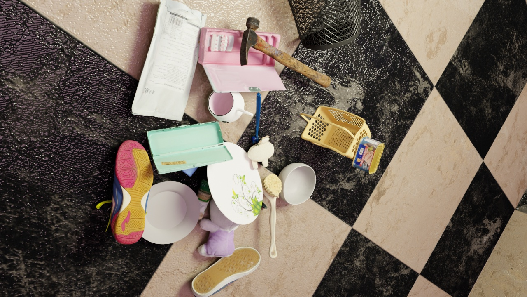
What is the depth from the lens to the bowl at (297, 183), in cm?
119.9
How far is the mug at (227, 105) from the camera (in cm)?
97.6
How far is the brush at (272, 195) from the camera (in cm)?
115.8
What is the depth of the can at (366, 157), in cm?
111.0
